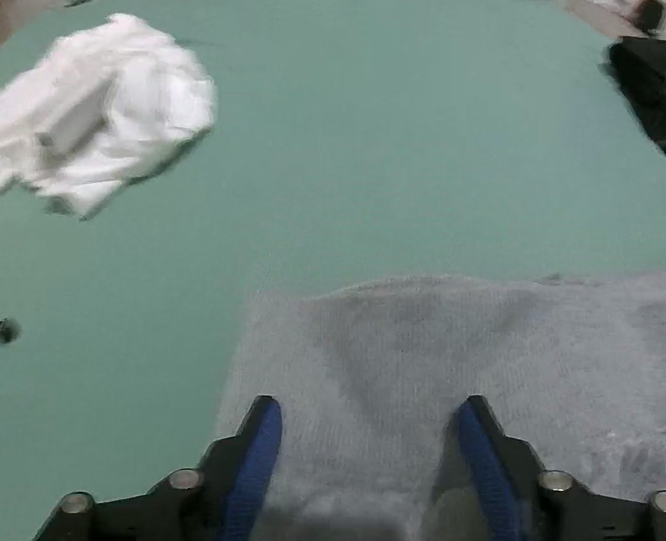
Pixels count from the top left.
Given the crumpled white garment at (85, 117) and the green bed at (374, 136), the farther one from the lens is the green bed.
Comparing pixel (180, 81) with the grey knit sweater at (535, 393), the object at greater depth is pixel (180, 81).
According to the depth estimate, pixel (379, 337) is 15.6 cm from the camera.
